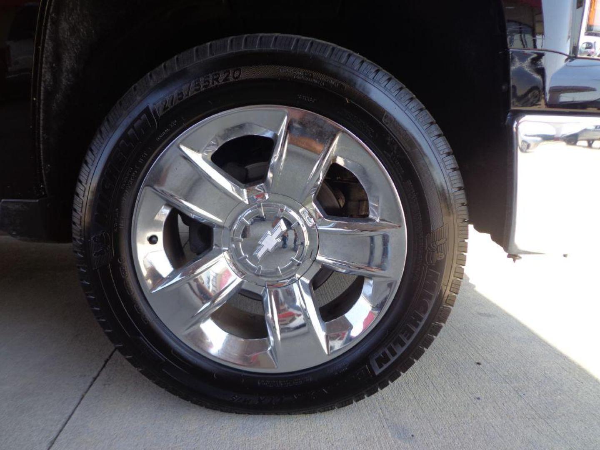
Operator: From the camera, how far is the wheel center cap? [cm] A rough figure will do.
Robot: 125 centimetres
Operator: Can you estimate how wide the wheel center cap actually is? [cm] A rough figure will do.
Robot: 19 centimetres
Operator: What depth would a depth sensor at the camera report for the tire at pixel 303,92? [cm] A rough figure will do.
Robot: 120 centimetres
